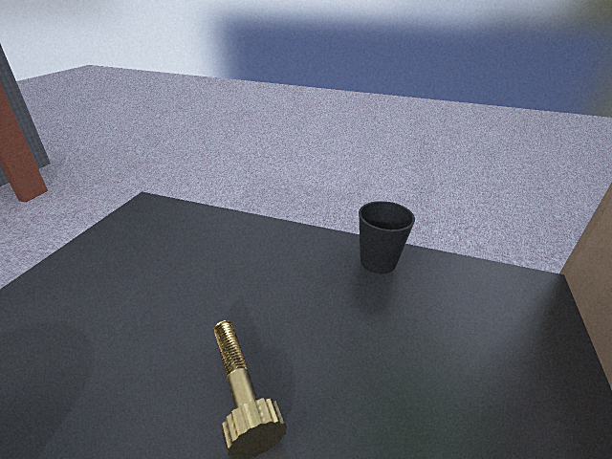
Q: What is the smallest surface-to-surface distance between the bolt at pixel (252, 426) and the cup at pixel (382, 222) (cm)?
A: 19.1
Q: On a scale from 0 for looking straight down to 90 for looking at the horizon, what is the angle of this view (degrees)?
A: 55
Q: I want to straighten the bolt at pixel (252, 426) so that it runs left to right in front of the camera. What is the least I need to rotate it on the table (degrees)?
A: 66
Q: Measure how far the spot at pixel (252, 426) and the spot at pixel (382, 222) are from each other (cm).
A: 30.9
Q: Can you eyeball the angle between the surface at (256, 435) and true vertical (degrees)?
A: 0
